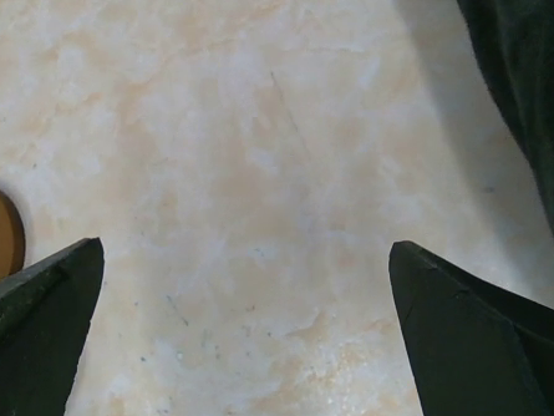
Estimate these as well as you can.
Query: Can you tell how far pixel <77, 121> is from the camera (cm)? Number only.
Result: 35.4
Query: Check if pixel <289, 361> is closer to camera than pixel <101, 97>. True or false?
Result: true
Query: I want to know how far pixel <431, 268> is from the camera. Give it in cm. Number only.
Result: 11.8
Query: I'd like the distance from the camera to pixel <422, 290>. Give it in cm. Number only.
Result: 12.4
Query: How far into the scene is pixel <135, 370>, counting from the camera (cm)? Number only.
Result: 31.5
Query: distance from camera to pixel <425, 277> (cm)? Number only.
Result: 12.2
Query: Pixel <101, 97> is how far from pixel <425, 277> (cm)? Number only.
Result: 30.0
